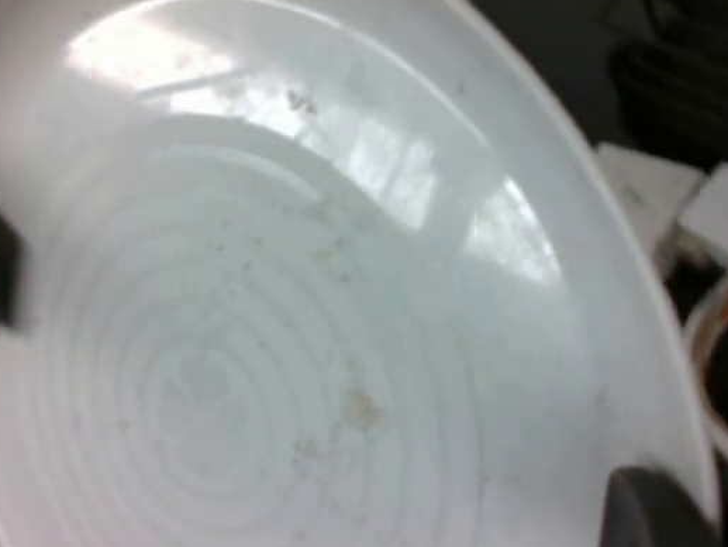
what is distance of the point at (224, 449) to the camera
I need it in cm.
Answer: 17.9 cm.
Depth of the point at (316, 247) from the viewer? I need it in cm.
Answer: 15.8 cm.
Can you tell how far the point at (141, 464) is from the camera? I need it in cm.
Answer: 19.3 cm.
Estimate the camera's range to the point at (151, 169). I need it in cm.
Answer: 17.4 cm.
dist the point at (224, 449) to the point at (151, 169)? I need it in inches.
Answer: 2.4 in.
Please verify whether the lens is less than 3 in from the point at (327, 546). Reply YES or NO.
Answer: NO.
